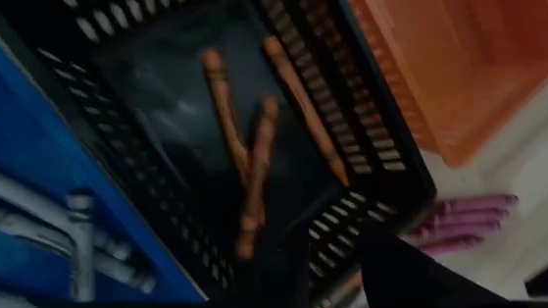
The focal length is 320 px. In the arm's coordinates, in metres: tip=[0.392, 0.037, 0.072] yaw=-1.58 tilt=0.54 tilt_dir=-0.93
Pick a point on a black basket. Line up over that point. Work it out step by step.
Black basket: pixel (83, 35)
Going straight down, the gripper lands at: (266, 206)
Gap right in the image ≈ -0.081 m
Gap up in the image ≈ 0.074 m
Image right, in the arm's axes = (cos(yaw), sin(yaw)) = (cos(-1.58), sin(-1.58)) = (-0.009, -1.000)
Image up, in the arm's axes = (-sin(yaw), cos(yaw)) = (1.000, -0.009)
Move = gap right · image right + gap up · image up = -0.081 · (-0.009, -1.000) + 0.074 · (1.000, -0.009) = (0.075, 0.080) m
Goal = tip + move = (0.392, 0.037) + (0.075, 0.080) = (0.467, 0.117) m
Distance to move = √(0.075² + 0.080²) = 0.110 m
Lined up to begin with (within 0.02 m)? 0.110 ≥ 0.02, so no
